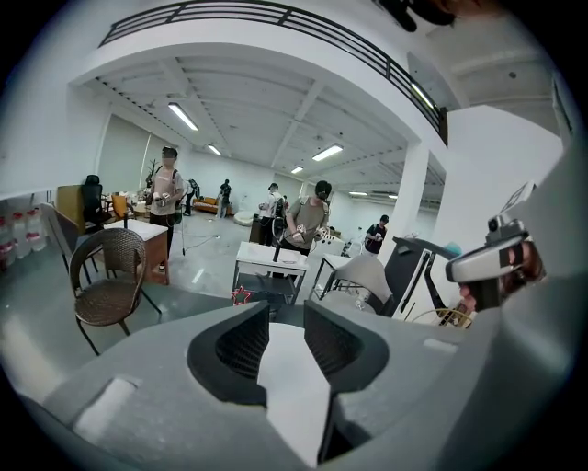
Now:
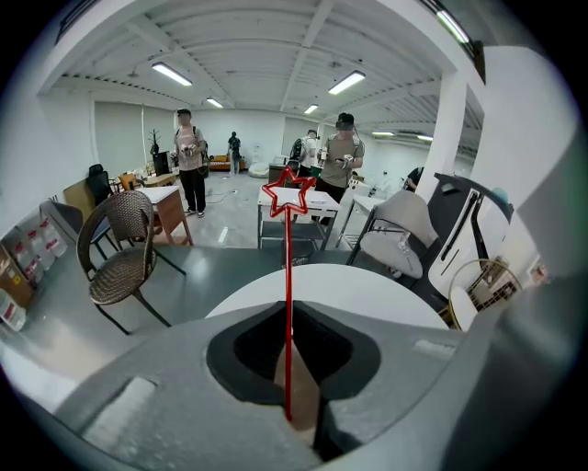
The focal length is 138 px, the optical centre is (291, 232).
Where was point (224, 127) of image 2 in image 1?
[219, 172]
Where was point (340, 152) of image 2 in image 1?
[309, 219]
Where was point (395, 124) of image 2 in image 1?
[369, 186]
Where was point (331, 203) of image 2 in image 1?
[300, 263]
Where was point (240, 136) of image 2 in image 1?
[232, 184]
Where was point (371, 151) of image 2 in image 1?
[347, 209]
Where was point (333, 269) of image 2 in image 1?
[278, 326]
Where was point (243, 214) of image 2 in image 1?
[221, 261]
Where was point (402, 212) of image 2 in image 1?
[361, 274]
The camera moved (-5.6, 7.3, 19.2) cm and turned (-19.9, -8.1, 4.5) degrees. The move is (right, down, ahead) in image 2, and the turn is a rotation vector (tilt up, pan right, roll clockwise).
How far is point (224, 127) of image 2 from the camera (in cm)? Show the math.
In image 1: (219, 172)
Lens distortion: too large to triangulate
Depth ≈ 438.4 cm
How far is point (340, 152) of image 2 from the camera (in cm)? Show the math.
In image 1: (309, 219)
Lens distortion: too large to triangulate
Depth ≈ 134.0 cm
